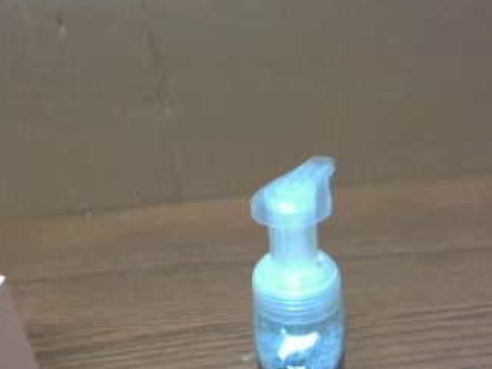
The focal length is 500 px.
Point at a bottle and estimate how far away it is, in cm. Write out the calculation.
Position in the image: (300, 315)
Opposite edges: (254, 329), (344, 326)
Span in pixels = √((344 - 254)² + (329 - 326)²) = 90 px
True span ≈ 4.2 cm
Distance from the camera = focal length × true span / span in pixels = 500 × 4.2 / 90 = 23.3 cm
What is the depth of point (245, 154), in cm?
60.2
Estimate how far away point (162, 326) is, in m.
0.416
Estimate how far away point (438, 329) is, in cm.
36.3
